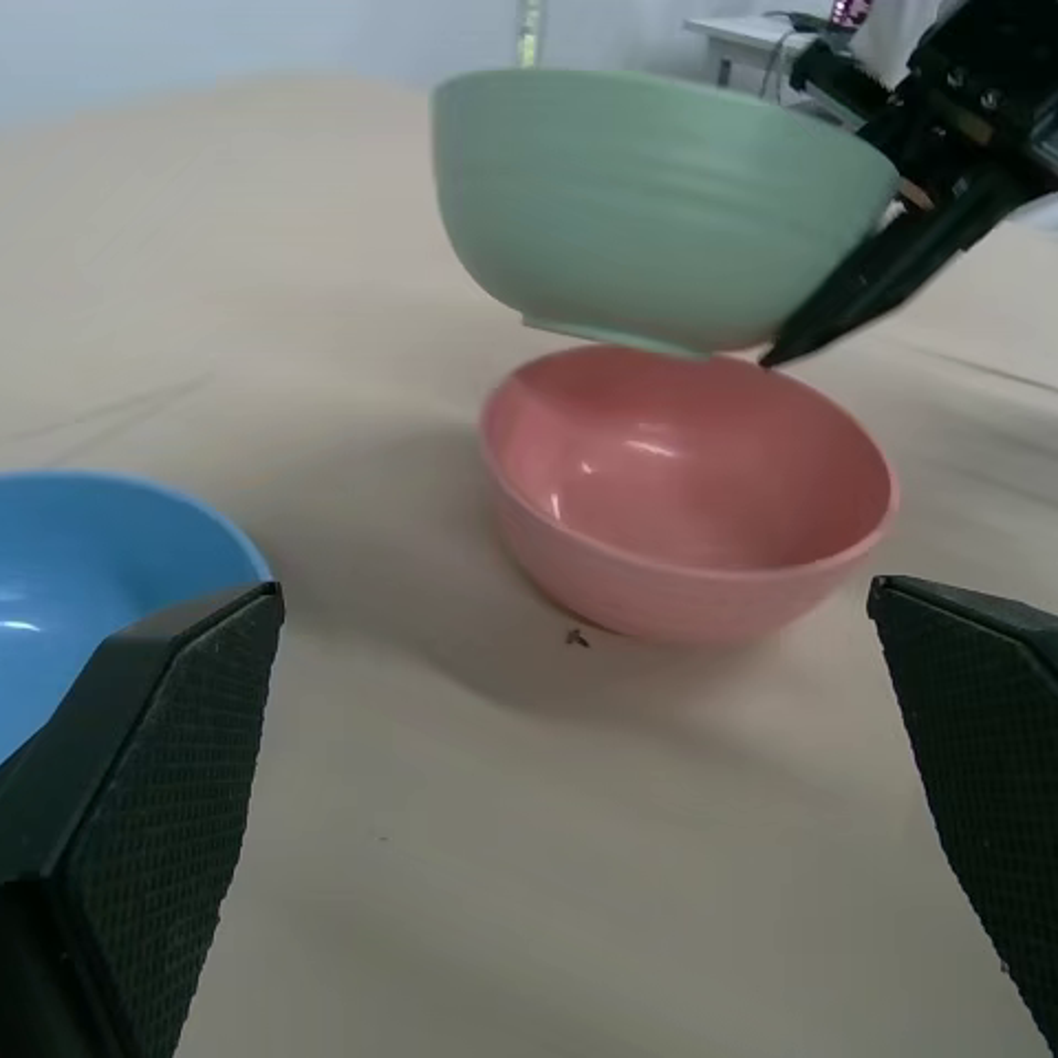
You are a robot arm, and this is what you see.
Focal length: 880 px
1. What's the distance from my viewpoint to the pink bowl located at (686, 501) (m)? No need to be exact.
Around 0.32 m.
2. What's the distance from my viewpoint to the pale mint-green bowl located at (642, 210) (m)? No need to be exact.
Around 0.20 m.
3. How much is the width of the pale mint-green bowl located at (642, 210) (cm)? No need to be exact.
Around 7 cm.
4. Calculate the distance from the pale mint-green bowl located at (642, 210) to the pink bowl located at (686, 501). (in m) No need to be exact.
Around 0.14 m.
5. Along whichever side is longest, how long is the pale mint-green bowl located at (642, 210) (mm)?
Around 109 mm.
